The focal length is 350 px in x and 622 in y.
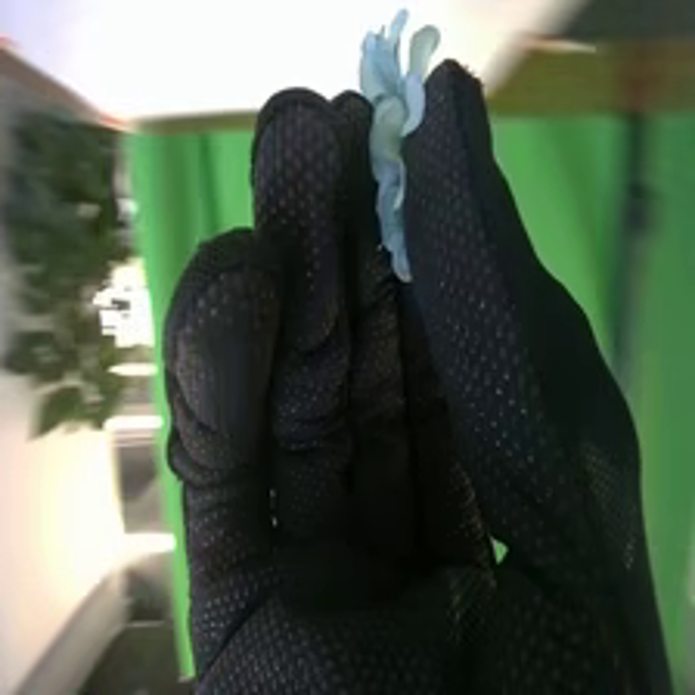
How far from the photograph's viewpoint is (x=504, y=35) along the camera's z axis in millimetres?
200

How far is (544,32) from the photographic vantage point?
0.637ft

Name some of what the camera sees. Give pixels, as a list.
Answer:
- light-blue flower [395,122]

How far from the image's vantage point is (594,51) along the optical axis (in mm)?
214

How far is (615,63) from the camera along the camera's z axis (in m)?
0.228

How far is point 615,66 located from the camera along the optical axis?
0.234 metres
